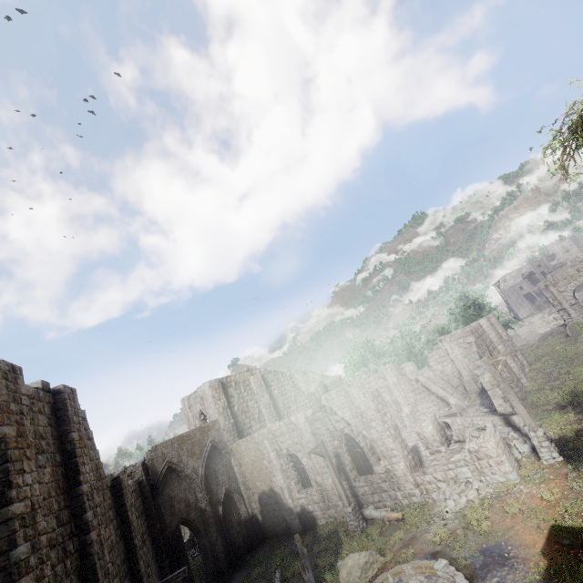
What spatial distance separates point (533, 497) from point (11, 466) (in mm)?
17335

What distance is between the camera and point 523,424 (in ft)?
53.7

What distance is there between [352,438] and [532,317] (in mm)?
63111

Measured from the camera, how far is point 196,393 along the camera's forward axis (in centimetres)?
2933

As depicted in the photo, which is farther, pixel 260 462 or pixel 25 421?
pixel 260 462

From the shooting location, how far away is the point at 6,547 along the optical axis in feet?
23.2

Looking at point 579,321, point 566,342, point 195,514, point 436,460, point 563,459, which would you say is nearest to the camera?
point 563,459

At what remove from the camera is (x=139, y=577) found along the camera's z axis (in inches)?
547

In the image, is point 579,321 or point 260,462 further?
point 579,321

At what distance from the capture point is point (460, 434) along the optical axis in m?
18.9

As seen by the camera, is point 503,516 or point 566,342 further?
point 566,342

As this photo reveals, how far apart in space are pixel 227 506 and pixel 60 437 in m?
16.8

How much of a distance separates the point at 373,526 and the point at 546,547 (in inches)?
333

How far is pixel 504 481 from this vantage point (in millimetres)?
12727

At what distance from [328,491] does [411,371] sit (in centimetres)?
1961

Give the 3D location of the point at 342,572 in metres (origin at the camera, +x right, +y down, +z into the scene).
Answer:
(2.04, 11.32, 11.74)

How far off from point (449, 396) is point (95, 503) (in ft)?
89.2

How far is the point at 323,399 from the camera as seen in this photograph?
36.3 m

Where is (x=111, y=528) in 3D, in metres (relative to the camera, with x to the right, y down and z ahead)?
(-8.25, 10.88, 13.37)

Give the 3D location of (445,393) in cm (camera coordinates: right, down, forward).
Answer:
(1437, 954, 2712)

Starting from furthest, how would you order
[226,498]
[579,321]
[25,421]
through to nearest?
[579,321], [226,498], [25,421]

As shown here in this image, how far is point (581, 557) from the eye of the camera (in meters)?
8.12

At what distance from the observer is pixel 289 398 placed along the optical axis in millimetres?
33250
